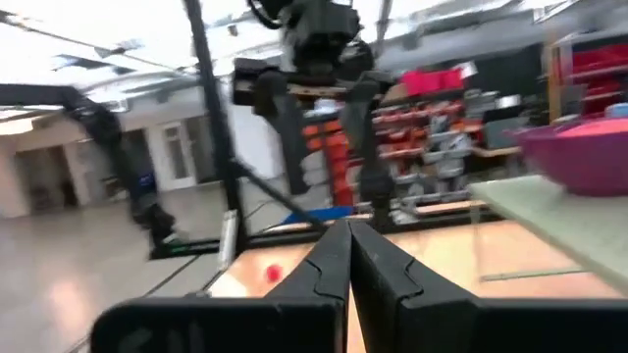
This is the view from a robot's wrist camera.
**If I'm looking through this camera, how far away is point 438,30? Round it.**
453 cm.

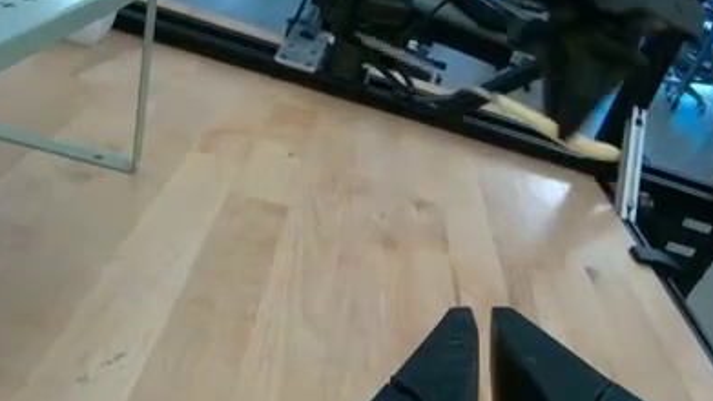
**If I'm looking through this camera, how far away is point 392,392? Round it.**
7 cm.

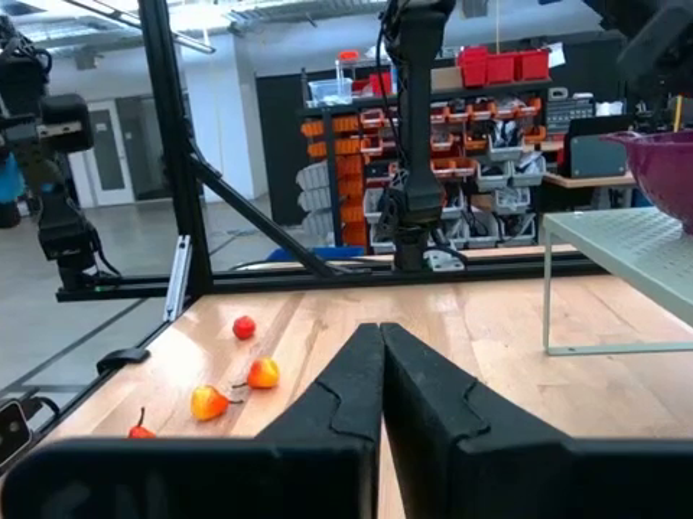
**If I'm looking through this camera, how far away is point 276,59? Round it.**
499 cm.

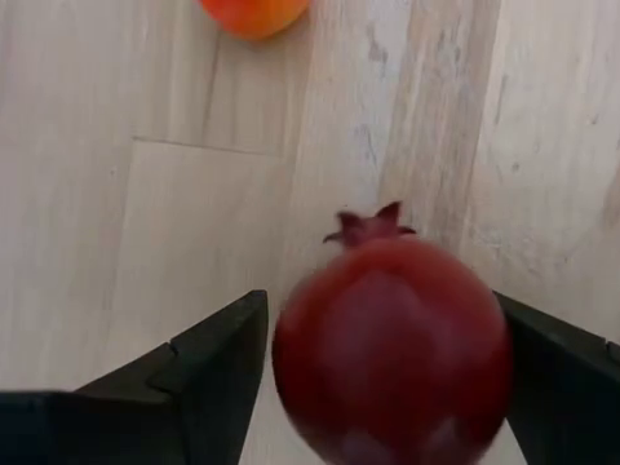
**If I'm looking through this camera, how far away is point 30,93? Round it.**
13 cm.

